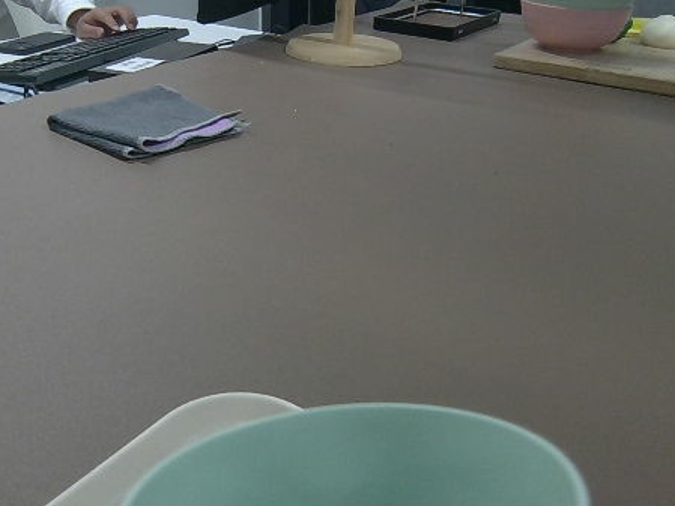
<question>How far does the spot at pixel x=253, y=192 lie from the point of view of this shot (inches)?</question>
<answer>I'd say 19.1 in.</answer>
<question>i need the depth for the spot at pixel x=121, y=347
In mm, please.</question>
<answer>317 mm, roughly.</answer>
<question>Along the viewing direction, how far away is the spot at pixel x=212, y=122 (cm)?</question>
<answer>Its depth is about 58.8 cm.</answer>
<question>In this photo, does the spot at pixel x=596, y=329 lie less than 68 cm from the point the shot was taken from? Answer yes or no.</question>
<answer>yes</answer>
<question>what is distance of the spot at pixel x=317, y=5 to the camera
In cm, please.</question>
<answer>113.2 cm.</answer>
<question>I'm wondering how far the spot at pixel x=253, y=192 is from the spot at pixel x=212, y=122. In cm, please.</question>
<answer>Roughly 13.4 cm.</answer>
